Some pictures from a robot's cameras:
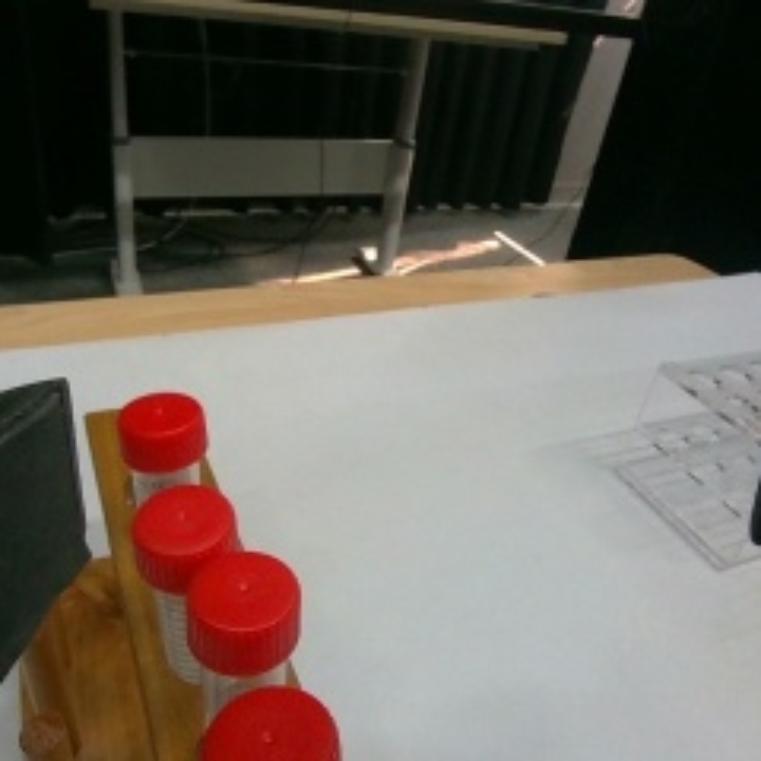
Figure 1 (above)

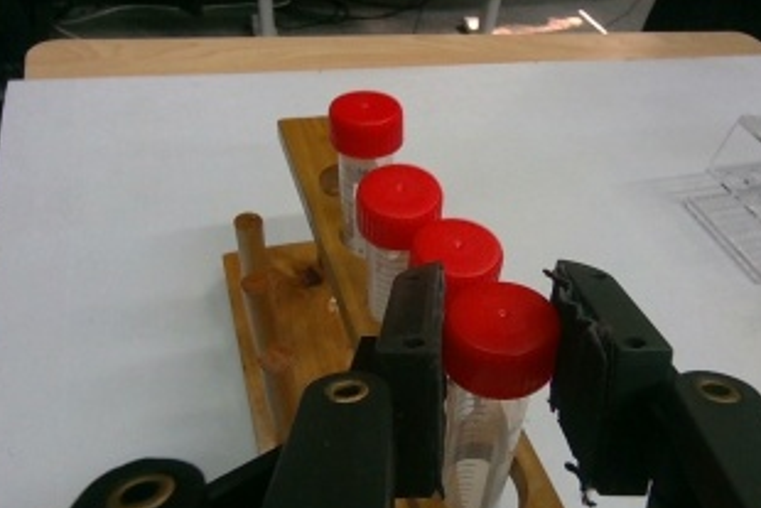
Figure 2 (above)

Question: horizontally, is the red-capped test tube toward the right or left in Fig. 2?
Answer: Right.

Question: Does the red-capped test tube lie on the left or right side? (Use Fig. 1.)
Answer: Left.

